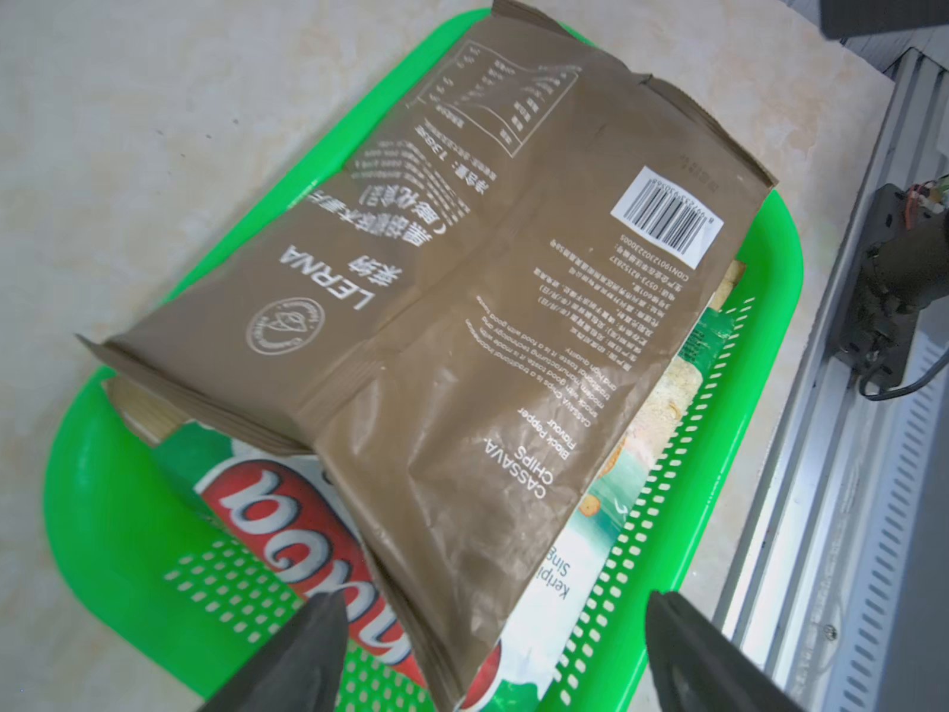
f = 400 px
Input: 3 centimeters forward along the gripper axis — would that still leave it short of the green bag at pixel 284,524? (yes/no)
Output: yes
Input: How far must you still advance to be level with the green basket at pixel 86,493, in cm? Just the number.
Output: 6.0
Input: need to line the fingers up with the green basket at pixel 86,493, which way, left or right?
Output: left
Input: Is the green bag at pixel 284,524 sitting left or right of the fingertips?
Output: left
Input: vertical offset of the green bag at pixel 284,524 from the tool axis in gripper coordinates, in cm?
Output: 2.4 down
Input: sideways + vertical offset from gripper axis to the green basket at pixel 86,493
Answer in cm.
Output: 16.0 left; 2.4 down
